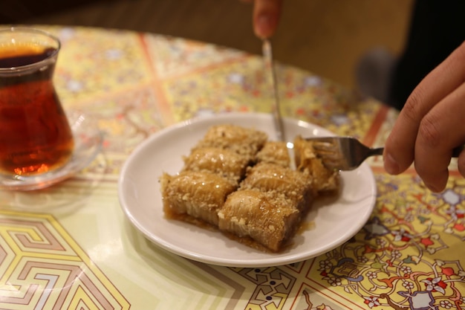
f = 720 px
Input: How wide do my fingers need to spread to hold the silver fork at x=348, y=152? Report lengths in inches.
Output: I'd say 1.0in.
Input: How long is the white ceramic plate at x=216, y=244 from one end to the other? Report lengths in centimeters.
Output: 18.3cm end to end.
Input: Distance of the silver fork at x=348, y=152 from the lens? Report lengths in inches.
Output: About 21.0in from the camera.
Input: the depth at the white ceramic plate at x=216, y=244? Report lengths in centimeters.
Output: Its depth is about 49.9cm.
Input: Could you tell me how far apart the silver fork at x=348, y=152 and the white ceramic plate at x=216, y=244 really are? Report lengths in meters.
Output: Just about 0.121m.
